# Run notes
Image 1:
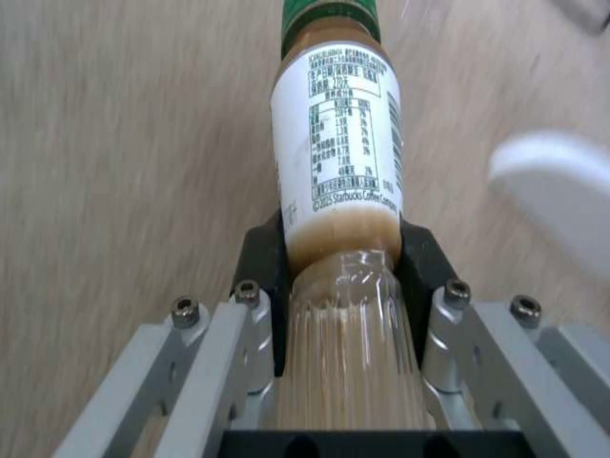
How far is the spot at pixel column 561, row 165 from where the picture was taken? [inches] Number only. 8.1
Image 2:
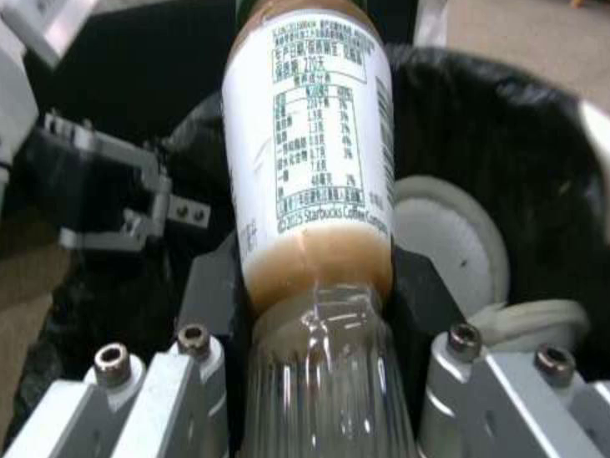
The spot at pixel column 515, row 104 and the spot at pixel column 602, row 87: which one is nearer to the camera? spot at pixel column 515, row 104
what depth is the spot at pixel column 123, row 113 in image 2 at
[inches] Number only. 24.2
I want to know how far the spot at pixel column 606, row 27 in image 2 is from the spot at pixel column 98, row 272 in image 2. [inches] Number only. 74.4
